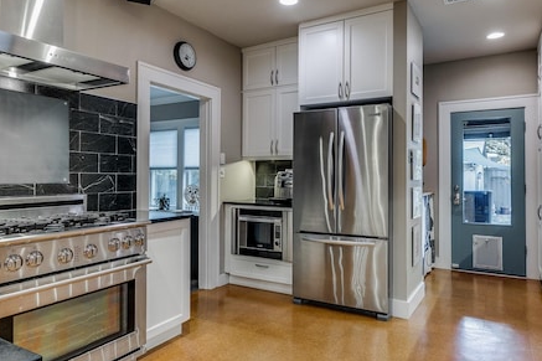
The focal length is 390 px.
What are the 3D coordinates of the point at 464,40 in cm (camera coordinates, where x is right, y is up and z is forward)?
(211, 153, 415)

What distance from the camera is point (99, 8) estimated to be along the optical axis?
2.99 m

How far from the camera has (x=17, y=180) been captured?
251 cm

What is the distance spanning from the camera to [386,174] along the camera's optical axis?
3.25m

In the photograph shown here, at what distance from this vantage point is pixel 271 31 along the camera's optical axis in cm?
407

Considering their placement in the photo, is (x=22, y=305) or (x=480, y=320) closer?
(x=22, y=305)

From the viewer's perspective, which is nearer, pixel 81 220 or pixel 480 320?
pixel 81 220

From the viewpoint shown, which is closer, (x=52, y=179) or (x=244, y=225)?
(x=52, y=179)

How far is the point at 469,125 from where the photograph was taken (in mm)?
4794

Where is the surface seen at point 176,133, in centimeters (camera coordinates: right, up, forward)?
(-147, 74, 619)

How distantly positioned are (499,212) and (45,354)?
4680 millimetres

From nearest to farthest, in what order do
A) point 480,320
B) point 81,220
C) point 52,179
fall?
point 81,220 < point 52,179 < point 480,320

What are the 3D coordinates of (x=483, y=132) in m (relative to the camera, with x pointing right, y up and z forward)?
(2.61, 0.60, 4.71)

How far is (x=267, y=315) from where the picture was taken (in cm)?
340

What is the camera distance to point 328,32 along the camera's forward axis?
12.0 feet

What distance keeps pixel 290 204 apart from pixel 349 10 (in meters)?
1.93

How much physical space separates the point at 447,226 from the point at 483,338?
224cm

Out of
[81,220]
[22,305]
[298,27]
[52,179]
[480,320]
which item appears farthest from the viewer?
[298,27]

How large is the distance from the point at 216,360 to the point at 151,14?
9.24 ft

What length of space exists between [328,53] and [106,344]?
293 cm

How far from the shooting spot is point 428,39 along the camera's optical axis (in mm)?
4161

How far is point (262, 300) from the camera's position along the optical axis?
3.81 m

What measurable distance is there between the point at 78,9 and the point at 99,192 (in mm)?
1329
